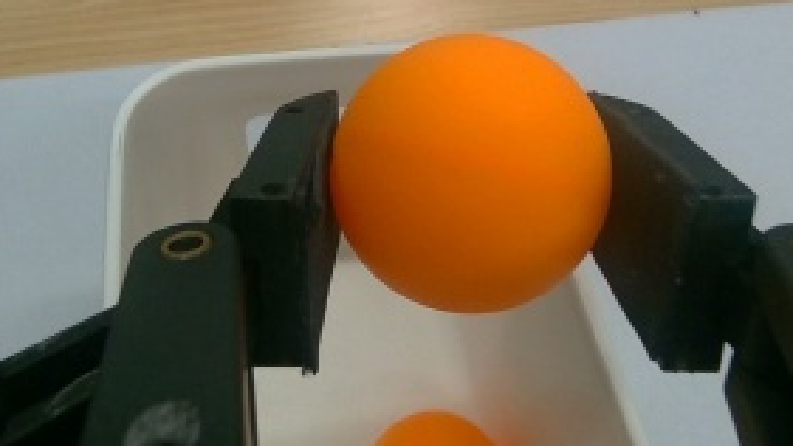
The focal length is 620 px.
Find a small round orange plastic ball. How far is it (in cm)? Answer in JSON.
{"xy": [469, 148], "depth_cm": 8.3}
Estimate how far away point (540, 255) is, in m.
0.085
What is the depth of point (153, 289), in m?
0.065
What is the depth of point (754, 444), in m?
0.070
